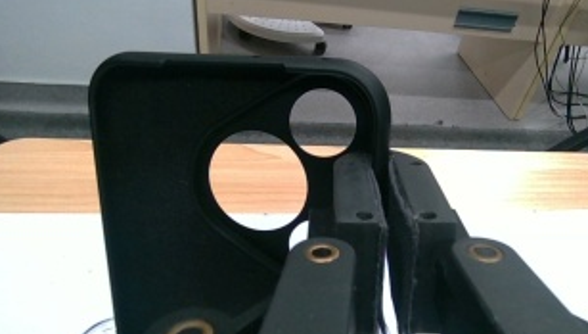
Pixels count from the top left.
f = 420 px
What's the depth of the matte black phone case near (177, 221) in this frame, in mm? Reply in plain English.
The estimated depth of the matte black phone case near (177, 221) from the camera is 127 mm.

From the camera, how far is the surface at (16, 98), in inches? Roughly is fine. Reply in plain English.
The camera is separated from the surface at (16, 98) by 54 in.

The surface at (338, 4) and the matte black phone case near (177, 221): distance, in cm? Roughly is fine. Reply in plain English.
The direct distance between the surface at (338, 4) and the matte black phone case near (177, 221) works out to 126 cm.

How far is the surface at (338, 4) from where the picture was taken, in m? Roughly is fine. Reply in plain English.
Measured from the camera, the surface at (338, 4) is 1.26 m away.

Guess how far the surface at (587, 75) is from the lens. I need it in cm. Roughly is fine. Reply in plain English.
The surface at (587, 75) lies at roughly 150 cm from the camera.

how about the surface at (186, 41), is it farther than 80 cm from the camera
Yes

